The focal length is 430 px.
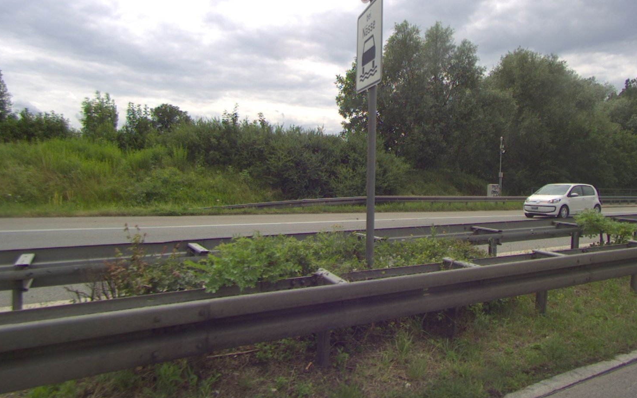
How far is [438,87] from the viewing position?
112ft

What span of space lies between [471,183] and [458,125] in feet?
15.0

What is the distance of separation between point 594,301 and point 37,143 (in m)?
21.4

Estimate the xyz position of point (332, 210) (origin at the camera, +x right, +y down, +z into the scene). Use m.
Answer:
(0.62, 0.48, 18.52)

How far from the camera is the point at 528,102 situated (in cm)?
3865

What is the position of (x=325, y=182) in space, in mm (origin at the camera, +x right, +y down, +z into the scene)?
(375, -917, 24128)

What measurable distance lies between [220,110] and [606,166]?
37.3 metres

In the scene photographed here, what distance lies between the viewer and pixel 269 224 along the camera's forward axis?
1228 centimetres

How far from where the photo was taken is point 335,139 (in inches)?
1075

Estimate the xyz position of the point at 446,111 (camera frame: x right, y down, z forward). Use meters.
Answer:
(9.97, -6.51, 32.84)

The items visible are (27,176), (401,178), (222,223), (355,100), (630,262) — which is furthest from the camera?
(355,100)

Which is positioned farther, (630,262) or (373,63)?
(630,262)

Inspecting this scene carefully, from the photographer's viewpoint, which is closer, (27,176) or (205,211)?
(205,211)

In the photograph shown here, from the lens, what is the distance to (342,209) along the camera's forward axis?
62.9ft

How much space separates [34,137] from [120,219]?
37.7 ft

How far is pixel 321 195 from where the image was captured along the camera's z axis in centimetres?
2353

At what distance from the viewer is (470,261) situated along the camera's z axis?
4.45 m

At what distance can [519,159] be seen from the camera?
129 feet

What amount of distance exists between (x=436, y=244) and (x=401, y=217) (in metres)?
11.1

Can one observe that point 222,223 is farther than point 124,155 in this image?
No

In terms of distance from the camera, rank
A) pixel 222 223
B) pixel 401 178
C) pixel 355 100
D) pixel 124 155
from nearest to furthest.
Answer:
1. pixel 222 223
2. pixel 124 155
3. pixel 401 178
4. pixel 355 100

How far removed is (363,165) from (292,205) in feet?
26.5

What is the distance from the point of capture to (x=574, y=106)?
42.3 m
